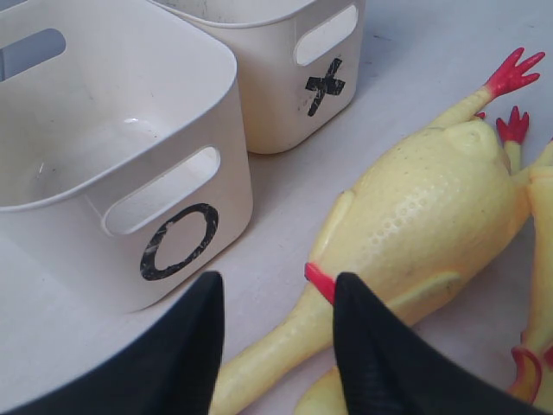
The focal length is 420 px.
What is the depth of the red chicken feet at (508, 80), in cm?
29.1
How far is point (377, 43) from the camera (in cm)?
53.2
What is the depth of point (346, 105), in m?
0.450
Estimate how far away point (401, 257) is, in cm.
21.9
